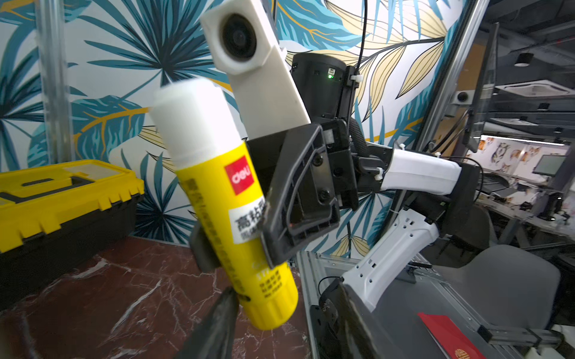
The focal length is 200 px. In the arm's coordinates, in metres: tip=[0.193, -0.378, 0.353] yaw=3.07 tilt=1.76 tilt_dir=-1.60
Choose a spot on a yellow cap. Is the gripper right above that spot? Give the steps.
Yellow cap: pixel (270, 313)
Spot straight below the gripper: (286, 292)
Offset right in the image ≈ -0.008 m
Offset up in the image ≈ -0.016 m
Image right, in the arm's axes = (cos(yaw), sin(yaw)) = (cos(3.07), sin(3.07)) = (-0.997, 0.072)
Image up, in the arm's axes = (-sin(yaw), cos(yaw)) = (-0.072, -0.997)
Move = offset right · image right + offset up · image up = -0.008 · (-0.997, 0.072) + (-0.016) · (-0.072, -0.997) = (0.009, 0.015) m
New position = tip + move = (0.193, -0.378) + (0.009, 0.015) = (0.202, -0.363) m
Length of the move = √(0.009² + 0.015²) = 0.017 m
Lined up (within 0.02 m)? 0.017 < 0.02, so yes
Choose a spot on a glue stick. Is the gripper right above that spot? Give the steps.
Glue stick: pixel (190, 114)
Spot straight below the gripper: (286, 292)
Offset right in the image ≈ -0.044 m
Offset up in the image ≈ -0.018 m (measured parallel to the ground, though from here the point appears above the landing spot)
Image right, in the arm's axes = (cos(yaw), sin(yaw)) = (cos(3.07), sin(3.07)) = (-0.997, 0.072)
Image up, in the arm's axes = (-sin(yaw), cos(yaw)) = (-0.072, -0.997)
Move = offset right · image right + offset up · image up = -0.044 · (-0.997, 0.072) + (-0.018) · (-0.072, -0.997) = (0.045, 0.015) m
New position = tip + move = (0.193, -0.378) + (0.045, 0.015) = (0.238, -0.363) m
Length of the move = √(0.045² + 0.015²) = 0.047 m
Lined up (within 0.02 m)? 0.047 ≥ 0.02, so no
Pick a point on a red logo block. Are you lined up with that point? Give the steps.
Red logo block: pixel (238, 170)
Spot straight below the gripper: (286, 292)
Offset right in the image ≈ -0.029 m
Offset up in the image ≈ -0.014 m (measured parallel to the ground, though from here the point appears above the landing spot)
Image right, in the arm's axes = (cos(yaw), sin(yaw)) = (cos(3.07), sin(3.07)) = (-0.997, 0.072)
Image up, in the arm's axes = (-sin(yaw), cos(yaw)) = (-0.072, -0.997)
Move = offset right · image right + offset up · image up = -0.029 · (-0.997, 0.072) + (-0.014) · (-0.072, -0.997) = (0.030, 0.012) m
New position = tip + move = (0.193, -0.378) + (0.030, 0.012) = (0.223, -0.366) m
Length of the move = √(0.030² + 0.012²) = 0.032 m
Lined up (within 0.02 m)? 0.032 ≥ 0.02, so no
